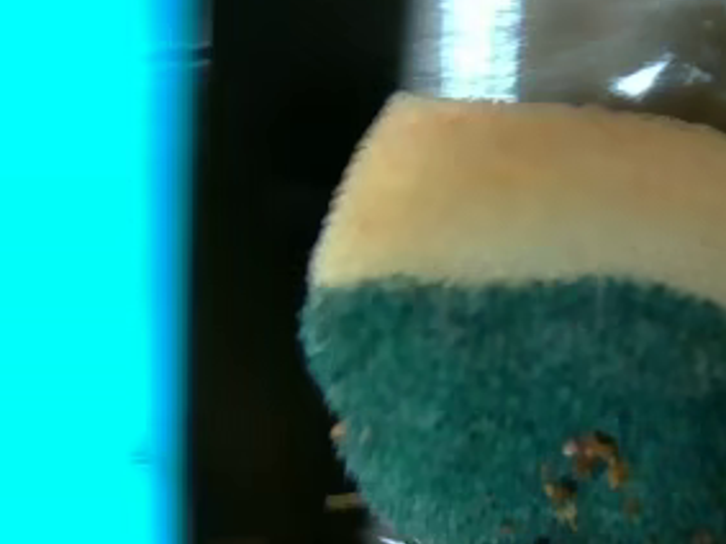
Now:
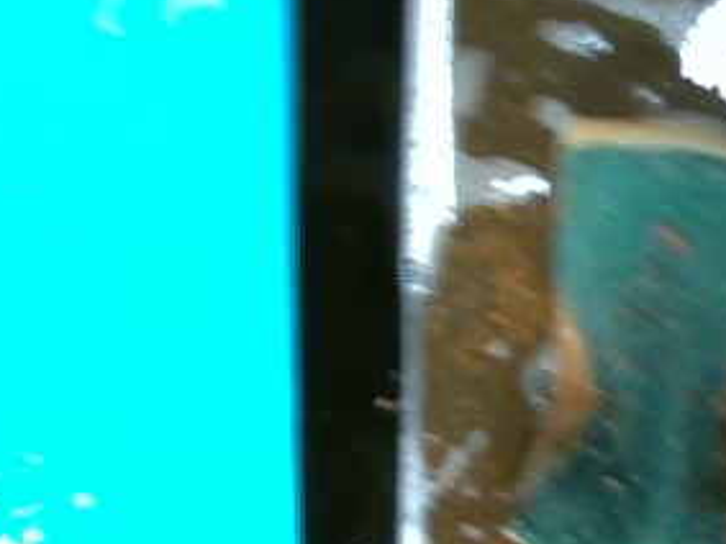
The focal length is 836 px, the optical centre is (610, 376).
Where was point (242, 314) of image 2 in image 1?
[99, 310]
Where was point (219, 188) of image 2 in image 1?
[61, 87]
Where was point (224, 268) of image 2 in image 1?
[69, 228]
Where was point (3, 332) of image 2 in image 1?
out of view
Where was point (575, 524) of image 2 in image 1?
out of view
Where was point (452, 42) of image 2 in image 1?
out of view
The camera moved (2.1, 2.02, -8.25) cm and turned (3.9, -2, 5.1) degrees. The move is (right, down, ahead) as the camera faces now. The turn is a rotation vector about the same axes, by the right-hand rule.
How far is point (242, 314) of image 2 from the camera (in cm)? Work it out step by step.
Match in image 1: (99, 310)
Lens distortion: small
With the camera's turn undone = (99, 310) rotated by (-3.9, 2, -5.1) degrees = (138, 411)
Shift in x = 138 - 242 = -104 px
Pixels from centre = 138 - 610 = -472 px
Depth = (focal length × move right - pixels from centre × move ahead) / shift = (836 × 2.1 - (-472) × (-8.25)) / (-104) = (1755.6 - 3894) / (-104) = -2138.4 / (-104) = 20.6 cm
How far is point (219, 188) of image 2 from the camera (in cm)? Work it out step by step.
Match in image 1: (61, 87)
Lens distortion: too large to triangulate
Estimated depth ≈ 19.6 cm
